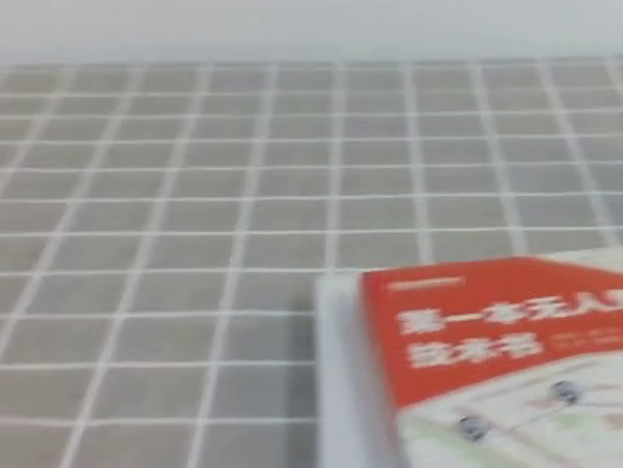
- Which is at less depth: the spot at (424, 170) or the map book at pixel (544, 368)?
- The map book at pixel (544, 368).
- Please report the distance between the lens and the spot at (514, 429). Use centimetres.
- 35.5 centimeters.
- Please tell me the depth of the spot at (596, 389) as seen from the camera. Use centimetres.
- 37.0 centimeters.
